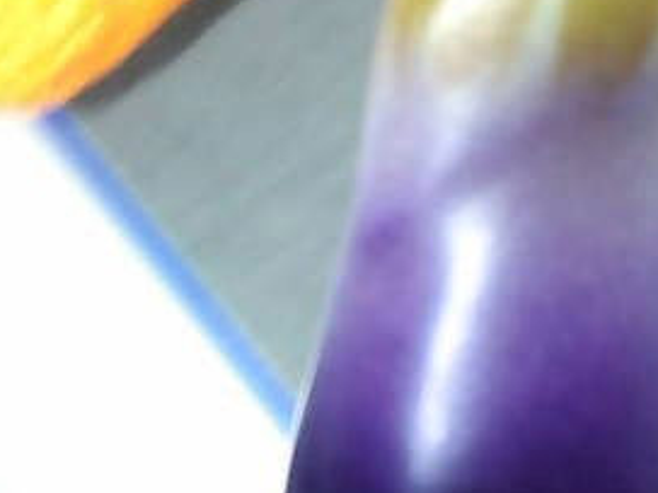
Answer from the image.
Say the depth of the eggplant at (501, 363).
A) 5 cm
B) 23 cm
C) 14 cm
D) 8 cm

D)

Give the depth of the spot at (470, 279) relative to the camera.
A) 8 cm
B) 4 cm
C) 18 cm
D) 2 cm

A)

So how far away from us is the spot at (511, 15) in this picture?
A) 8 cm
B) 19 cm

A)

Straight-line distance, the spot at (105, 363) to the eggplant at (501, 363)?
A) 27 cm
B) 17 cm

A)

Is the spot at (589, 443) nearer to the camera than the spot at (105, 363), or the other way round?
A) the spot at (105, 363)
B) the spot at (589, 443)

B)

Distance, the spot at (470, 279) to the spot at (42, 66)?
A) 15 cm
B) 26 cm

B)

distance camera the spot at (407, 233)
A) 18 cm
B) 9 cm
C) 4 cm
D) 2 cm

B)

Which object has the greater depth, the spot at (552, 78) or the spot at (42, 66)?
A) the spot at (552, 78)
B) the spot at (42, 66)

B)

